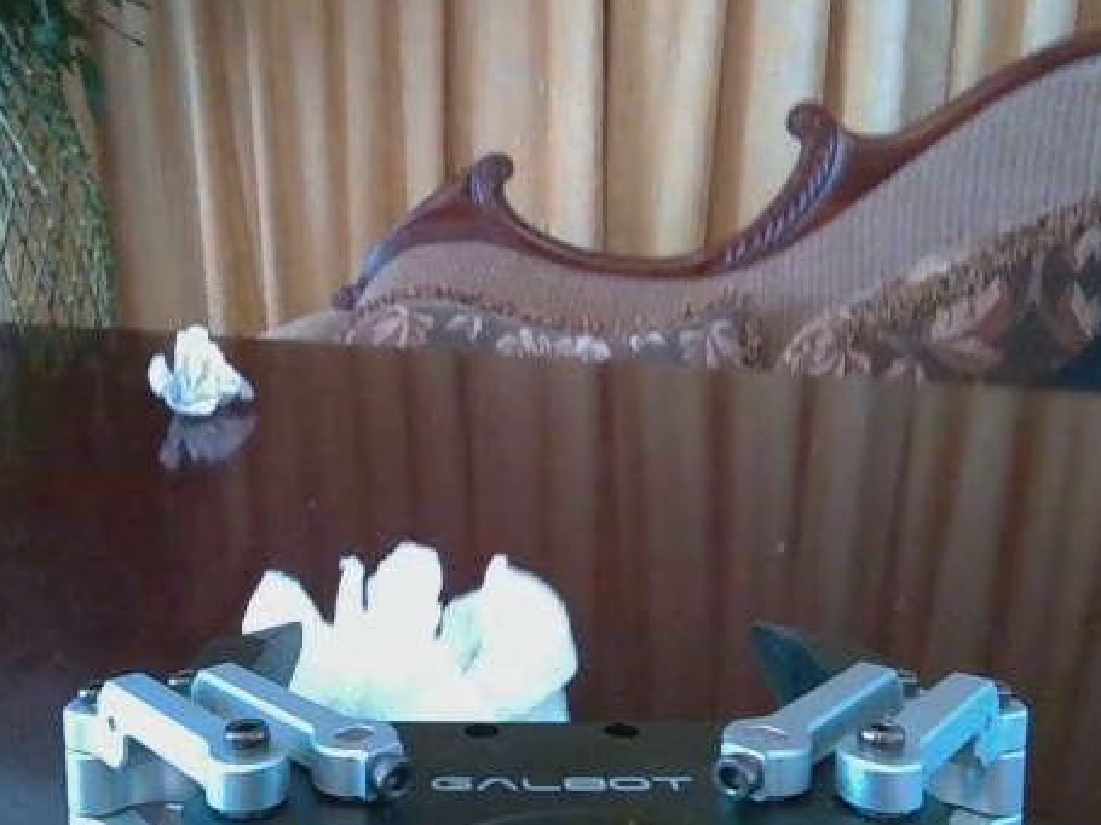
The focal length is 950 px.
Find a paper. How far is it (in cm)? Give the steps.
Pixel: (199, 381)
Edge pixels: (167, 404), (224, 359)
Apparent size = sqrt((224 - 167)^2 + (404 - 359)^2) = 73 px
Actual size: about 3.7 cm
Depth = focal length * actual size / apparent size = 950 * 3.7 / 73 = 48.2 cm
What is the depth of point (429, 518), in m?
0.340
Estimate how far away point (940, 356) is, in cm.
128.5
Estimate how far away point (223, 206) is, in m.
2.527
